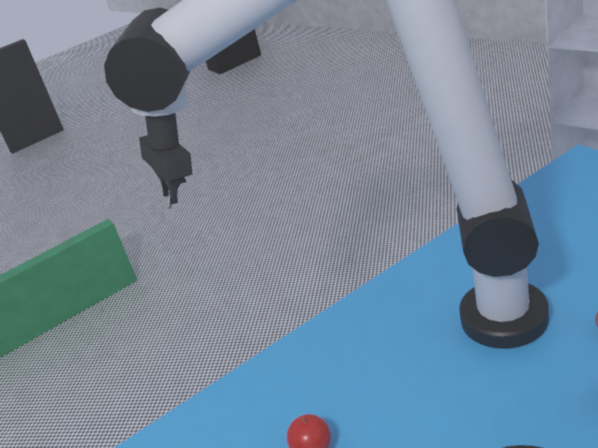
With the surface at x=531, y=323 set to zero depth, the surface at x=137, y=375 sits at 1.08 m.
With the surface at x=456, y=277 set to zero depth, the surface at x=340, y=256 sits at 1.17 m.
With the surface at x=447, y=127 set to zero depth, the surface at x=456, y=266 sits at 0.38 m.
By my estimate, the surface at x=387, y=334 is 1.31 m from the camera.
The 3D distance between the surface at x=456, y=277 and the surface at x=387, y=334 comes to 0.18 m.
